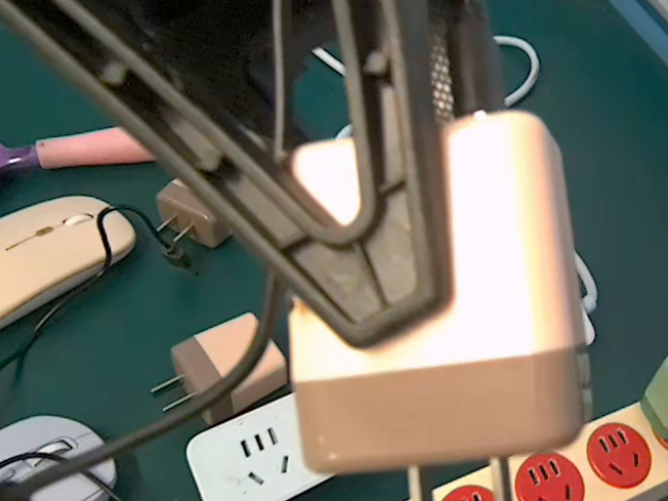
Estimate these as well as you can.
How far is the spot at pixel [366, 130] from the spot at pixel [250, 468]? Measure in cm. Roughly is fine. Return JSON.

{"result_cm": 29}

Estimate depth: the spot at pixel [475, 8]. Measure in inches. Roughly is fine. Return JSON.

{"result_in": 6}

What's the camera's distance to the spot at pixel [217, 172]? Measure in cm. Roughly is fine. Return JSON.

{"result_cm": 11}

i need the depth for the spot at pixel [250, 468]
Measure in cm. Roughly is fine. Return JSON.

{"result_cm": 37}

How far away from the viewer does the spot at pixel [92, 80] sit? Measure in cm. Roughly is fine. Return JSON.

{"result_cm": 11}

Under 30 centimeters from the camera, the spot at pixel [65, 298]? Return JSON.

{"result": false}

